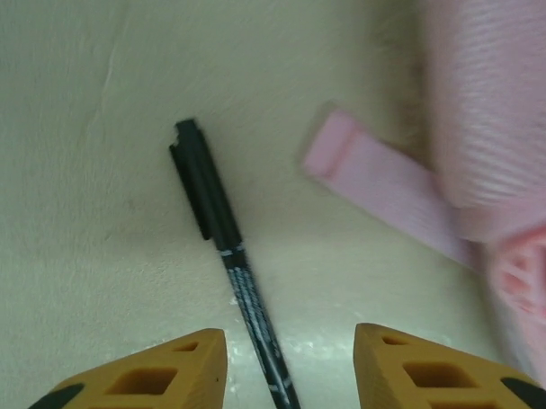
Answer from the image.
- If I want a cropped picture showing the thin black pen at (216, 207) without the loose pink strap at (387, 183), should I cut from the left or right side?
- right
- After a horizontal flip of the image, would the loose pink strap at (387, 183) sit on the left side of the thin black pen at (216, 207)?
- yes
